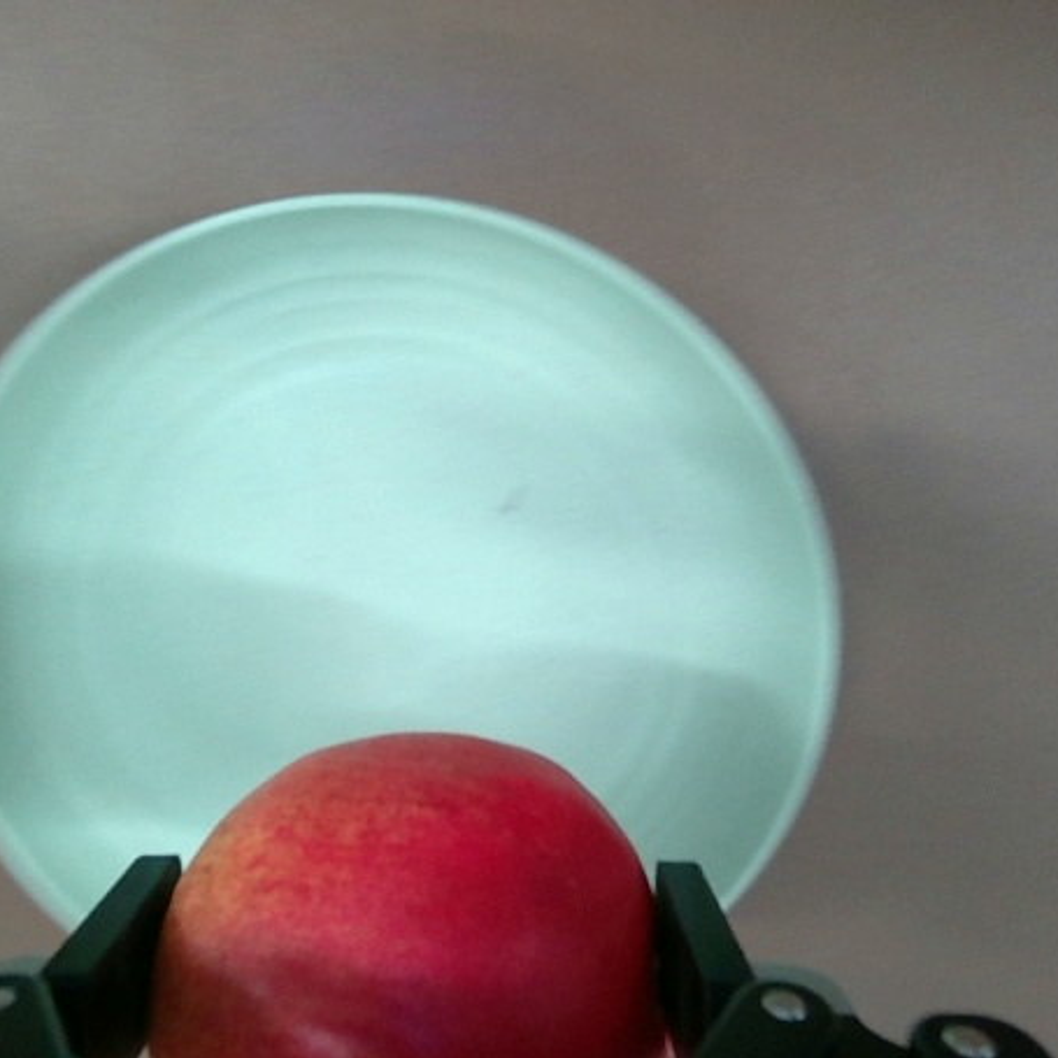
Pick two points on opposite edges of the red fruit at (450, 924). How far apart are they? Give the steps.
Physical span ≈ 6.9 cm
Endpoints: (166, 924), (652, 924)
Span in the image = 652 − 166 = 486 px
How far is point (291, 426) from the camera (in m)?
0.226
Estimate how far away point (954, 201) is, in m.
0.215
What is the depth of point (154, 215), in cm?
21.8
